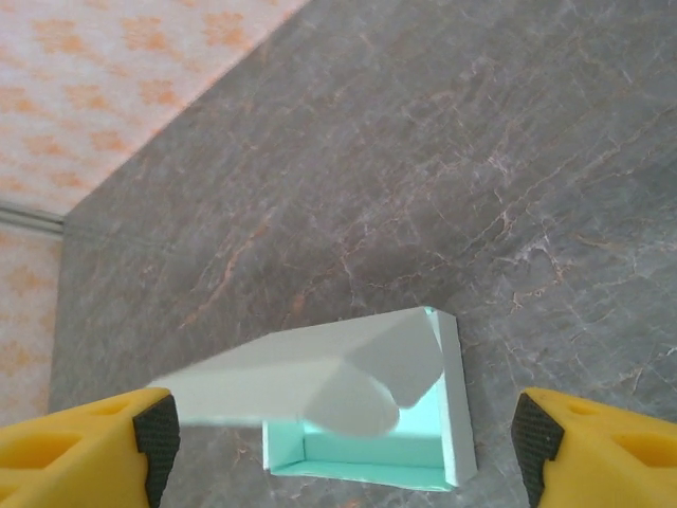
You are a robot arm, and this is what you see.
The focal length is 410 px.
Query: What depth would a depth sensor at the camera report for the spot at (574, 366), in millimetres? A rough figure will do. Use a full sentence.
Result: The distance from the camera to the spot at (574, 366) comes out to 245 millimetres.
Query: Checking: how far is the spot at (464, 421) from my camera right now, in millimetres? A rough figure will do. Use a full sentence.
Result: The depth at the spot at (464, 421) is 266 millimetres.
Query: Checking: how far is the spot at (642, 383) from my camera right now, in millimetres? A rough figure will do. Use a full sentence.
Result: The spot at (642, 383) lies at roughly 224 millimetres from the camera.
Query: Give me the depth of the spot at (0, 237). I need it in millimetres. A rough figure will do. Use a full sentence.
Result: Seen from the camera, the spot at (0, 237) lies at a depth of 751 millimetres.
